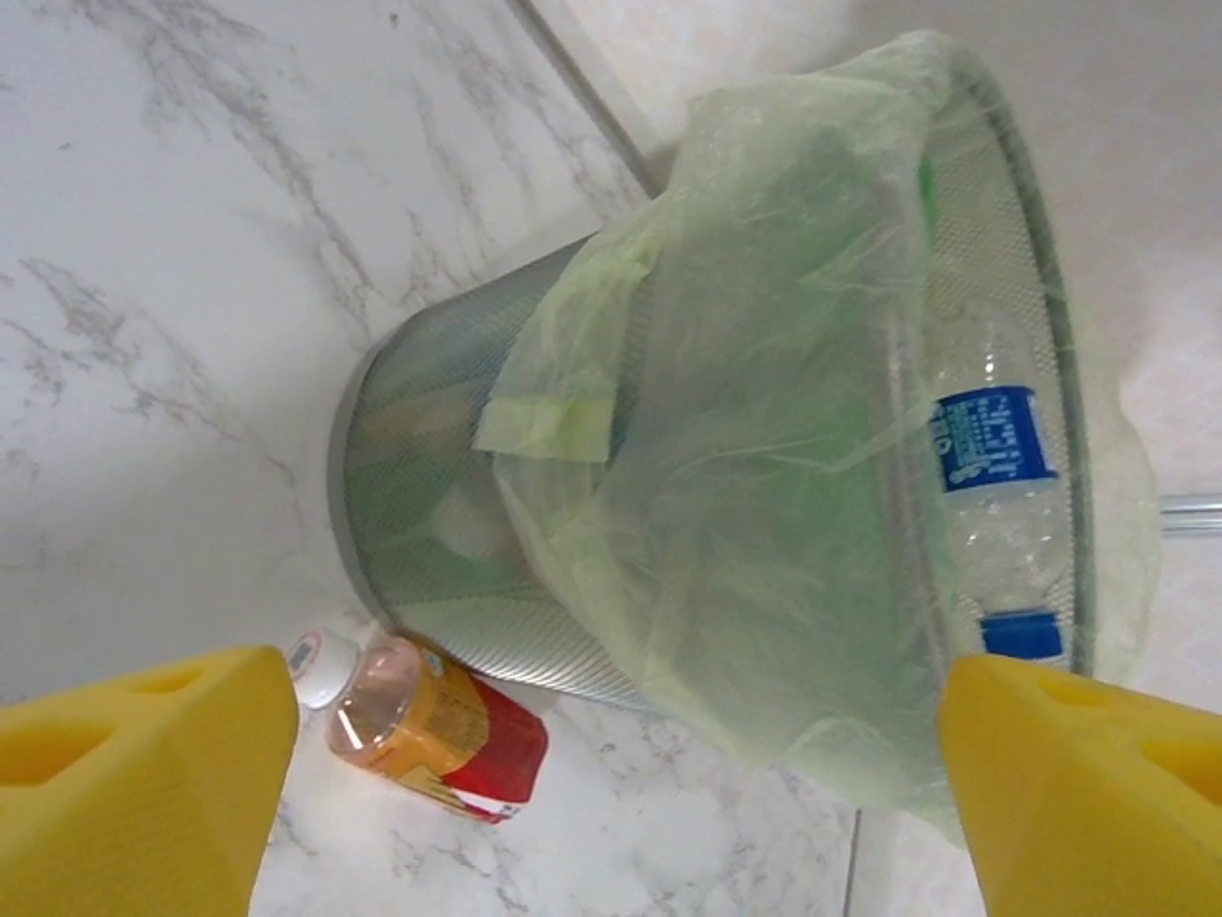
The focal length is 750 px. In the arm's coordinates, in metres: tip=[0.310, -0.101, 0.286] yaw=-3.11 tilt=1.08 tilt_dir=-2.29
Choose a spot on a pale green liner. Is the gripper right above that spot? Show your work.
Pale green liner: pixel (764, 383)
Spot straight below the gripper: (18, 619)
Gap right in the picture ≈ 0.076 m
Gap up in the picture ≈ 0.060 m
Picture right, in the arm's axes = (cos(yaw), sin(yaw)) = (cos(-3.11), sin(-3.11)) = (-1.000, -0.032)
Picture up, in the arm's axes = (-sin(yaw), cos(yaw)) = (0.032, -1.000)
Move = gap right × picture right + gap up × picture up = 0.076 × (-1.000, -0.032) + 0.060 × (0.032, -1.000) = (-0.074, -0.062) m
Goal = tip + move = (0.310, -0.101) + (-0.074, -0.062) = (0.236, -0.163) m
Distance to move = √((-0.074)² + (-0.062)²) = 0.097 m
Lined up (within 0.02 m)? 0.097 ≥ 0.02, so no
